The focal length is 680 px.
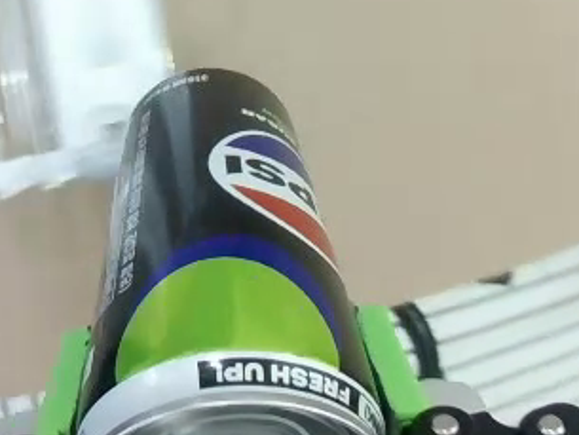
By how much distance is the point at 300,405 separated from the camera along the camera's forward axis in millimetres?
109

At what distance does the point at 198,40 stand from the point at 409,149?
0.15 m

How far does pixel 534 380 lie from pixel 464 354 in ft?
0.30

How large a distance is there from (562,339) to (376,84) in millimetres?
379

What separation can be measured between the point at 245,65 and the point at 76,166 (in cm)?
12.0

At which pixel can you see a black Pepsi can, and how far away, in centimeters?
(226, 276), 12.8 centimeters

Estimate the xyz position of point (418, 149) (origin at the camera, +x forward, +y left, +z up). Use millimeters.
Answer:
(441, -85, 44)

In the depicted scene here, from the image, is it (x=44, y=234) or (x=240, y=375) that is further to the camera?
(x=44, y=234)

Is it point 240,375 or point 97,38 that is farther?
point 97,38

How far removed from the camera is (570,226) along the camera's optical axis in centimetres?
47.4

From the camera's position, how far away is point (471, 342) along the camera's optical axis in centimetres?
63.4

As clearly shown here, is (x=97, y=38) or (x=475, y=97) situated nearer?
(x=97, y=38)

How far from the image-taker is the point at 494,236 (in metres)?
0.46

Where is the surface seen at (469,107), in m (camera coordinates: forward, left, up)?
(0.442, -0.121, 0.071)

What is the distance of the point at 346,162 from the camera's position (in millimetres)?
434

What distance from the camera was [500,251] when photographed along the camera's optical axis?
0.47m

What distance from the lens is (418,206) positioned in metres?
0.45

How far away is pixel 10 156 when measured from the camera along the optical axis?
1.288 ft
